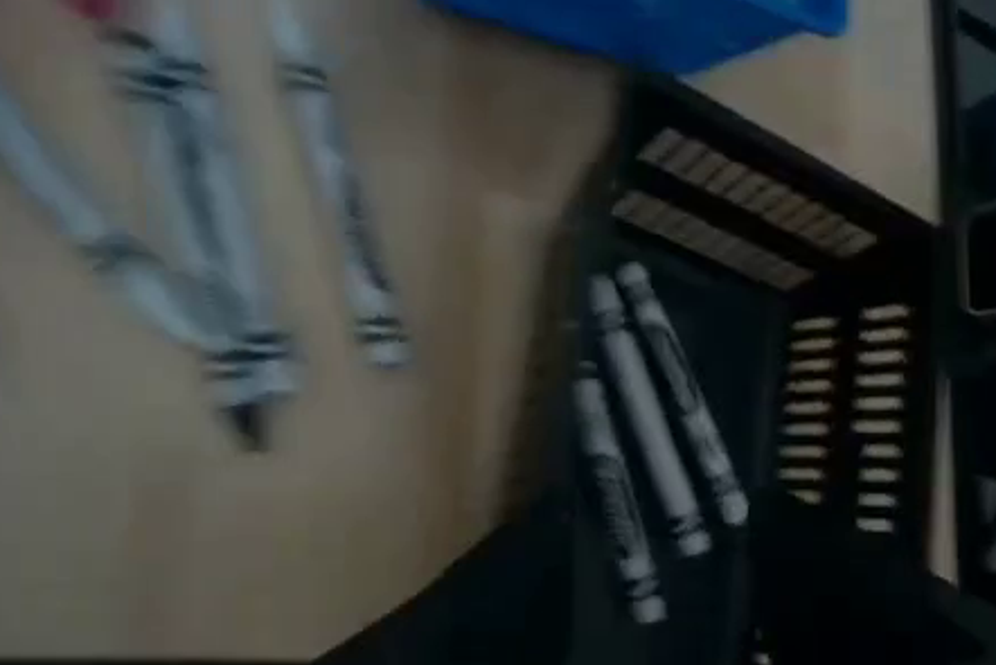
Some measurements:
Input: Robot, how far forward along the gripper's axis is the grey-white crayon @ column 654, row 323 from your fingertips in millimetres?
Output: ~110 millimetres
